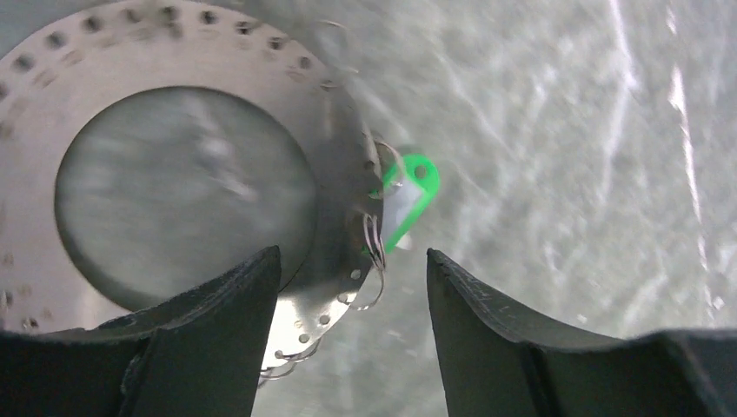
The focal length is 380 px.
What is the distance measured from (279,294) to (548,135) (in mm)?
147

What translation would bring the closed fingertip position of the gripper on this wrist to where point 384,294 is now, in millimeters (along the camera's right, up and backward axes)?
(14, -21, -25)

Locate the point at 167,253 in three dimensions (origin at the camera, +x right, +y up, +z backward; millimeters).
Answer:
(-75, -16, -139)

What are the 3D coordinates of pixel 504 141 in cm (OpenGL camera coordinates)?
(6.4, 3.3, -17.5)

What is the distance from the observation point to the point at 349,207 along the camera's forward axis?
155mm

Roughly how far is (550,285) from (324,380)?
0.431ft

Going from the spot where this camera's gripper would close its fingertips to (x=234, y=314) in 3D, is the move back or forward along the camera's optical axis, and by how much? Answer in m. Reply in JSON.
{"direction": "back", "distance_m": 0.050}

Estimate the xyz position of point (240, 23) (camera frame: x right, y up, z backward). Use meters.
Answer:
(-0.043, 0.063, -0.126)

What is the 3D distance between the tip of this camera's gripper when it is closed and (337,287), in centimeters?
1.9

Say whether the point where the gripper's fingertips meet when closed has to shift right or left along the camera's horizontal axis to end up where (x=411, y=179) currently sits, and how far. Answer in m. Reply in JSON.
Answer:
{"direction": "right", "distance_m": 0.025}

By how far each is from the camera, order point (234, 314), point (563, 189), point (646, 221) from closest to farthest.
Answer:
point (234, 314) → point (563, 189) → point (646, 221)

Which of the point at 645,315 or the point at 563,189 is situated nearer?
the point at 563,189

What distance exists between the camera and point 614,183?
0.204 metres

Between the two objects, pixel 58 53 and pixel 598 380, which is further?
pixel 58 53

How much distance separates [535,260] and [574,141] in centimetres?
6.4

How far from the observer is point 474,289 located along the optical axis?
0.325ft

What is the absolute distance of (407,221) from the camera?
0.167 meters

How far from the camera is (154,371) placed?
0.204ft

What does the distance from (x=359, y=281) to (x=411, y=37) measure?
4.04 inches

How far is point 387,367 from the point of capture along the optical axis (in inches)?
7.26

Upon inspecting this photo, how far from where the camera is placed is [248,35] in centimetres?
12.8

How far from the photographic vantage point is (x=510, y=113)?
0.173m

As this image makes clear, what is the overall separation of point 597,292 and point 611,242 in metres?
0.031

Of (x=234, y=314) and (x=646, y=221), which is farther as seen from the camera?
(x=646, y=221)

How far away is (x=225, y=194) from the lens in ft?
0.464

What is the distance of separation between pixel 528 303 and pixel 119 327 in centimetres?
19.3

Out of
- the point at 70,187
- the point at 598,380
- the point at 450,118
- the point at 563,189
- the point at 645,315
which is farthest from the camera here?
the point at 645,315
